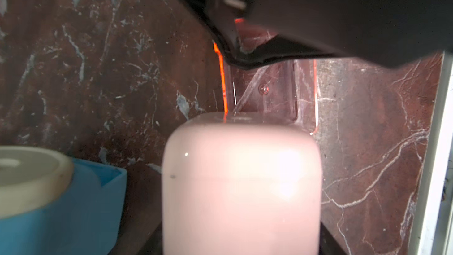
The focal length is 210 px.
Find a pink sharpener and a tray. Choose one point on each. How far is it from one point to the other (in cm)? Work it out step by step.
Pink sharpener: at (241, 188), depth ~ 6.1 cm
Tray: at (271, 89), depth ~ 14.2 cm
Gap in the image plane ~ 3.7 cm
Depth gap = 14.2 - 6.1 = 8.1 cm
Straight-line distance = sqrt(gap in the image plane**2 + depth gap**2) = sqrt(3.7**2 + 8.1**2) = 8.9 cm
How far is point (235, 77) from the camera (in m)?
0.142
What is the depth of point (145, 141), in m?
0.143
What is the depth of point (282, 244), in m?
0.062
